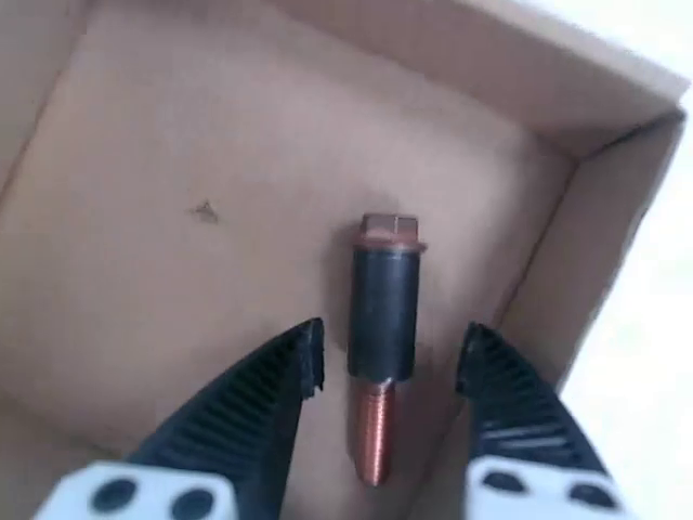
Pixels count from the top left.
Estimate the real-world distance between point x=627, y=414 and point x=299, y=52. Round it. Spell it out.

Fourteen centimetres.

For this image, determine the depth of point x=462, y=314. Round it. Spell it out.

Fourteen centimetres.

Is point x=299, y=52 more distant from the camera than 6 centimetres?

Yes.

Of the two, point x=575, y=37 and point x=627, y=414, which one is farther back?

Point x=627, y=414.

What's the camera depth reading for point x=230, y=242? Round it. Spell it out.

Fourteen centimetres.

